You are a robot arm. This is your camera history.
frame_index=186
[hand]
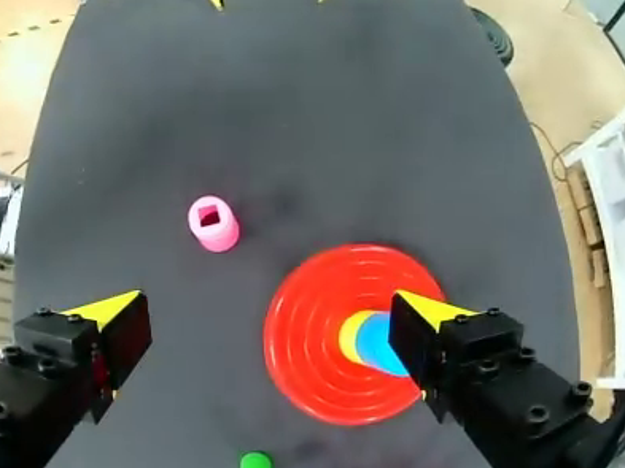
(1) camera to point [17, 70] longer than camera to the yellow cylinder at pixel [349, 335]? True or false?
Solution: true
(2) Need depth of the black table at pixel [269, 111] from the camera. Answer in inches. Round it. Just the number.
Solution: 14
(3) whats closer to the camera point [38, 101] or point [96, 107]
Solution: point [96, 107]
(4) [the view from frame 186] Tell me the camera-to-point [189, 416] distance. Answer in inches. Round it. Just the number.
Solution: 11
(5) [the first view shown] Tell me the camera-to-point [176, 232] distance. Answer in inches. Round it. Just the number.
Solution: 12
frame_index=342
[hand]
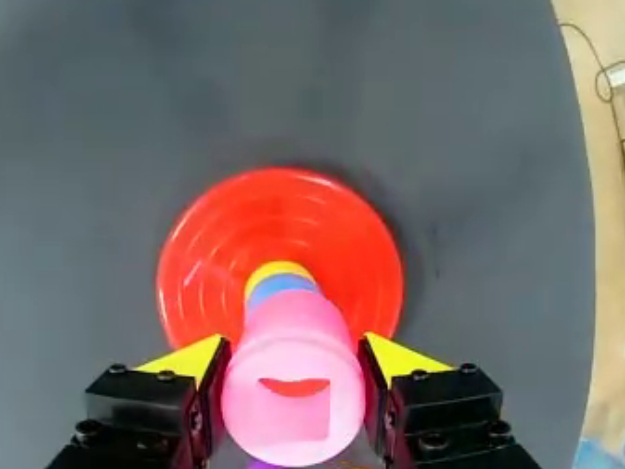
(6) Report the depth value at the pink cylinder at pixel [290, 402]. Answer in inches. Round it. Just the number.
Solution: 3
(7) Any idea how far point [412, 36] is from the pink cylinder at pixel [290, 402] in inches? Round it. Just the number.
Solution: 12
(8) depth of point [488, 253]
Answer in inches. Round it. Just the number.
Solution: 12
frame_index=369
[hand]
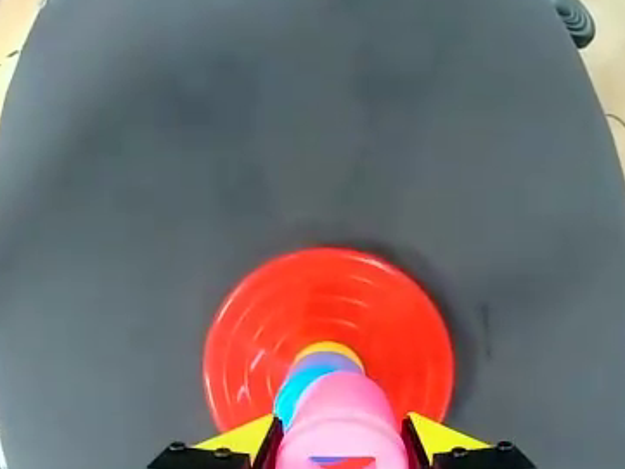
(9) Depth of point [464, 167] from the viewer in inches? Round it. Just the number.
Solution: 10
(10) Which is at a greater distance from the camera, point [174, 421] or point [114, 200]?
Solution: point [114, 200]
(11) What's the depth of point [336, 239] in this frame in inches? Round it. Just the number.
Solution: 10
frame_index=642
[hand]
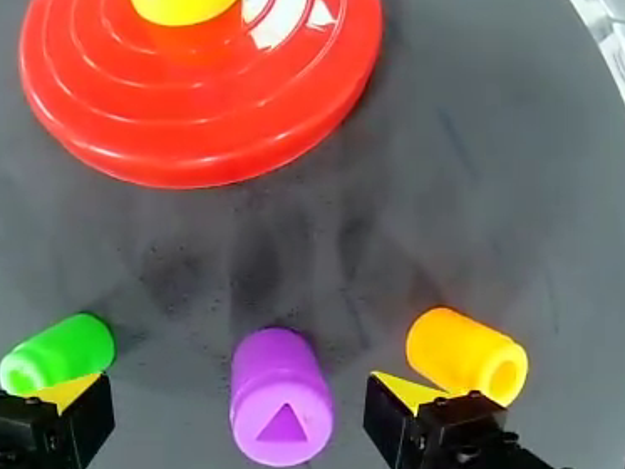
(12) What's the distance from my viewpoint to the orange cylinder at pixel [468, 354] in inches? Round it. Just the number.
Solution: 4
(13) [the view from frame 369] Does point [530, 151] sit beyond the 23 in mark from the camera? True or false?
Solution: false
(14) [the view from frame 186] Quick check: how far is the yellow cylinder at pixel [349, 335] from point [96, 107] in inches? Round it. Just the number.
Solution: 15
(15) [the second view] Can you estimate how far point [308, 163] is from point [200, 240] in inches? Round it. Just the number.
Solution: 4
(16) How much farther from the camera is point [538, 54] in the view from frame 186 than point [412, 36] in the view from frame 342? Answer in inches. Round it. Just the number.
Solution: 46
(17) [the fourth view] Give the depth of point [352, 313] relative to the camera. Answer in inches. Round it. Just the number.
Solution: 6
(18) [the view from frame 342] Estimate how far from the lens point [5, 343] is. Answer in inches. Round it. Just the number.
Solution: 10
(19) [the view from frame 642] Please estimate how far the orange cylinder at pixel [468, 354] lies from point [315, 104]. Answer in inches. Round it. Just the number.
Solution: 4
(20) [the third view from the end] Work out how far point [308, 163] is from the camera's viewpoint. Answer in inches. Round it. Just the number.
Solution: 11
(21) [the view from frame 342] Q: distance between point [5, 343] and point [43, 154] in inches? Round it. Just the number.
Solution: 7
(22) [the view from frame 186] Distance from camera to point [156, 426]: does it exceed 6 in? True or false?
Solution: true
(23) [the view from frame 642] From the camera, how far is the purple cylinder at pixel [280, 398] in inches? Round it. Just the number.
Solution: 3
